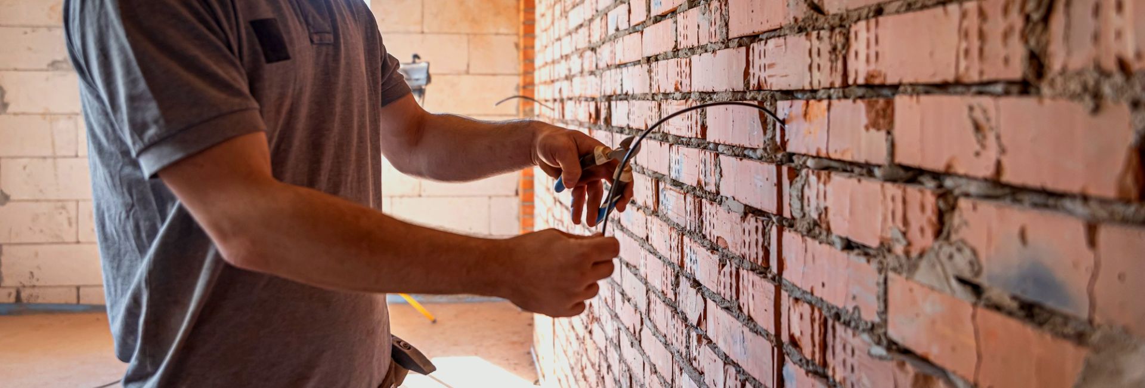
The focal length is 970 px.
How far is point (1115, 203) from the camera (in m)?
0.99
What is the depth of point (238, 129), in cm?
143.4
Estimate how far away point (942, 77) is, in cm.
117.7
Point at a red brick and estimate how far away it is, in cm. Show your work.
Location: (1030, 252)
Opposite edges: (958, 209), (1088, 286)
Apparent span = √((1088 − 958)² + (286 − 209)²) = 151 px
True span ≈ 17.0 cm
Distance = focal length × true span / apparent span = 970 × 17.0 / 151 = 109.2 cm
